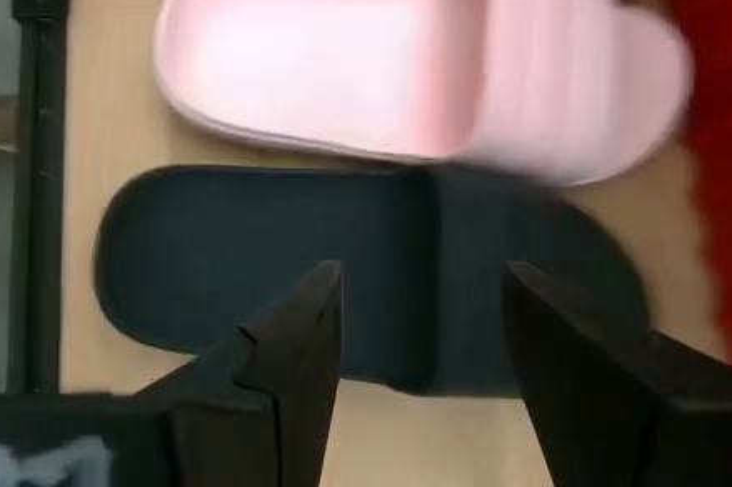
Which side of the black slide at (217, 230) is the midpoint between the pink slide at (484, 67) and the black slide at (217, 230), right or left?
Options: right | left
right

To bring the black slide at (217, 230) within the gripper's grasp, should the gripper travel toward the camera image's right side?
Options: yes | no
no

